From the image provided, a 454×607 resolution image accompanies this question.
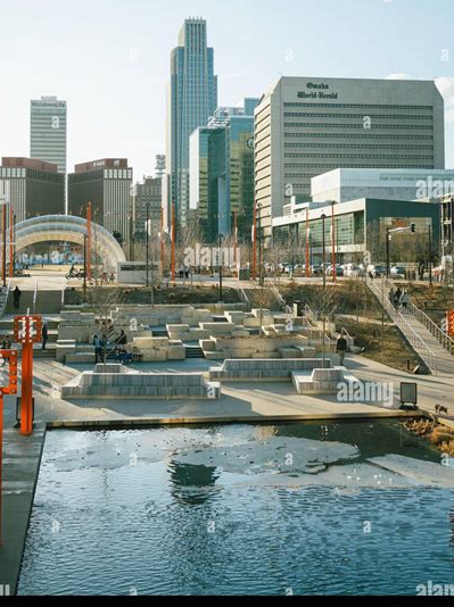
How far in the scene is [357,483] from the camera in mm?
14813

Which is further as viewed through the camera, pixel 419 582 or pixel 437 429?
pixel 437 429

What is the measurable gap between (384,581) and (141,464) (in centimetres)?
666

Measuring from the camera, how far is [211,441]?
1811 cm

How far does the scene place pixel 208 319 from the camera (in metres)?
40.0

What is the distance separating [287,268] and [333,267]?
1114 inches

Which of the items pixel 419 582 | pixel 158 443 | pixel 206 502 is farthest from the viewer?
pixel 158 443

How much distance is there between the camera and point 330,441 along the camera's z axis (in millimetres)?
18215

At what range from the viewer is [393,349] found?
106 feet

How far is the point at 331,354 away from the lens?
102ft

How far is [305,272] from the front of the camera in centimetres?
6510

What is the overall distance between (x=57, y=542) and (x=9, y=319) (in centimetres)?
2859

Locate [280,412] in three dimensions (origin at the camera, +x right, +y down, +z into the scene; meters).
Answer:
(1.45, 2.96, 20.97)

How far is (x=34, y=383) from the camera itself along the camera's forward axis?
2493 centimetres

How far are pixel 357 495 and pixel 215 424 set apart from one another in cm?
632

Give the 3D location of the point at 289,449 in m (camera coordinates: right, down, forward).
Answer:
(1.41, 3.29, 17.37)

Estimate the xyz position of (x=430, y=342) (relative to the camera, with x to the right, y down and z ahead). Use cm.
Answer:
(849, 163, 3217)

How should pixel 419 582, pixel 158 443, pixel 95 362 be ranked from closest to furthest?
1. pixel 419 582
2. pixel 158 443
3. pixel 95 362

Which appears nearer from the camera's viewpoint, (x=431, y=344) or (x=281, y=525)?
(x=281, y=525)

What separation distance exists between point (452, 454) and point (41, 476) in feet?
29.0

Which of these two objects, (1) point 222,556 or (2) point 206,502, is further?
(2) point 206,502

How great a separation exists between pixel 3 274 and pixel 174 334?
19.1 m

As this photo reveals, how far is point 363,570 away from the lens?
11099mm
